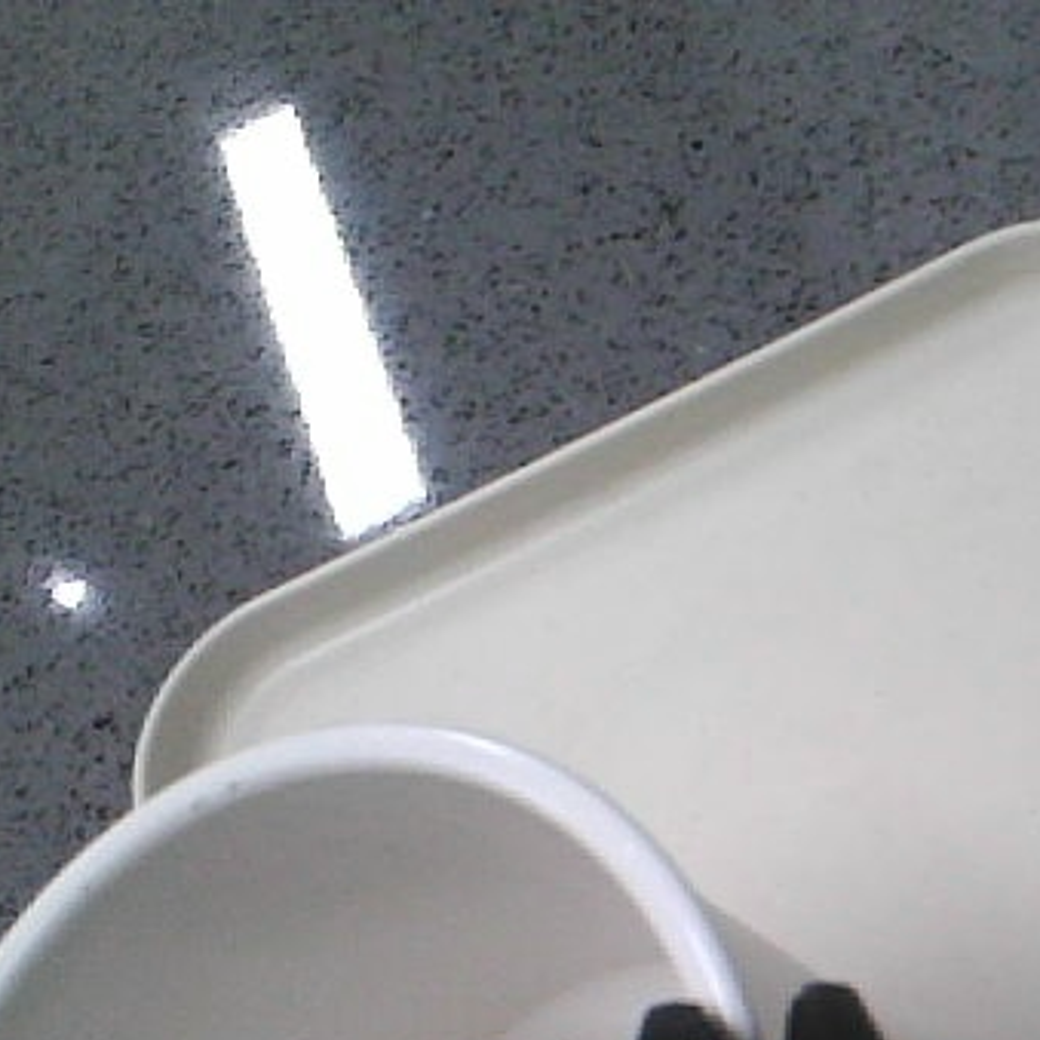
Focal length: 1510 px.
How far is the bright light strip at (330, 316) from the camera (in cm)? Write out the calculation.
Actual size ≈ 2.1 cm
Edge pixels: (275, 334), (362, 306)
Apparent size = √((362 − 275)² + (334 − 306)²) = 91 px
Depth = focal length × actual size ÷ apparent size = 1510 × 2.1 ÷ 91 = 34.8 cm
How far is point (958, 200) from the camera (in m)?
0.311
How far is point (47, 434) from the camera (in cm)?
34.7
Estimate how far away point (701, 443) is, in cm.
29.5
